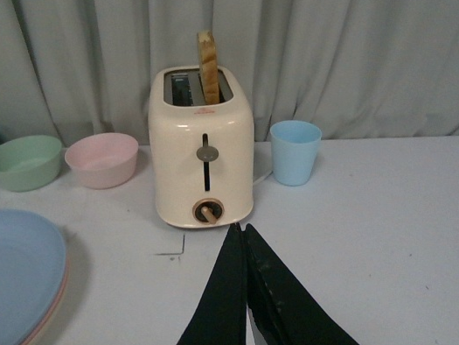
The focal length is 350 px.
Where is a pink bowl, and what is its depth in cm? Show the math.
Pixel: (102, 160)
Edge pixels: (66, 161), (135, 161)
Apparent size = 135 - 66 = 69 px
True size ≈ 11.1 cm
Distance from the camera = focal length × true size / apparent size = 350 × 11.1 / 69 = 56.3 cm
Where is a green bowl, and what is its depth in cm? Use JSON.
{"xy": [28, 169], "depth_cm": 52.7}
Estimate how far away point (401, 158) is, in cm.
59.9
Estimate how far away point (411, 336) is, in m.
0.335
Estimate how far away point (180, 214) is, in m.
0.439
